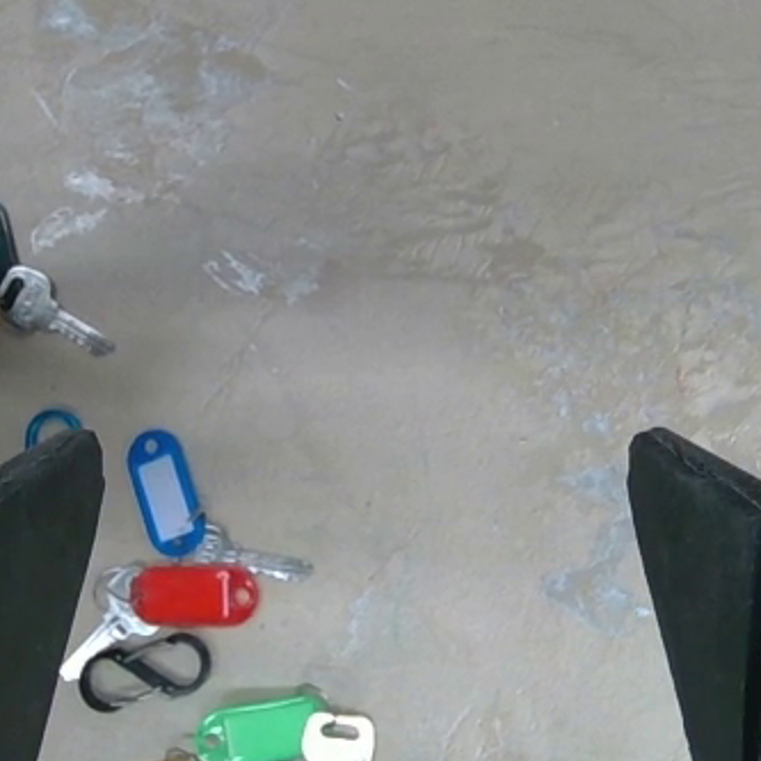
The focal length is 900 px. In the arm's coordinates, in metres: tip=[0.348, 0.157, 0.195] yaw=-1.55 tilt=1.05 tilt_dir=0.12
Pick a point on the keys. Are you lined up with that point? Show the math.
Keys: at (197, 595)
Going straight down, the gripper lands at: (452, 470)
Error right in the image ~ -0.094 m
Error up in the image ~ -0.045 m
Image right, in the arm's axes = (cos(yaw), sin(yaw)) = (cos(-1.55), sin(-1.55)) = (0.021, -1.000)
Image up, in the arm's axes = (-sin(yaw), cos(yaw)) = (1.000, 0.021)
Move = error right * image right + error up * image up = -0.094 * (0.021, -1.000) + (-0.045) * (1.000, 0.021) = (-0.047, 0.093) m
Goal = tip + move = (0.348, 0.157) + (-0.047, 0.093) = (0.301, 0.250) m
Length of the move = sqrt((-0.047)**2 + 0.093**2) = 0.104 m
Lined up (within 0.02 m)? 0.104 >= 0.02, so no
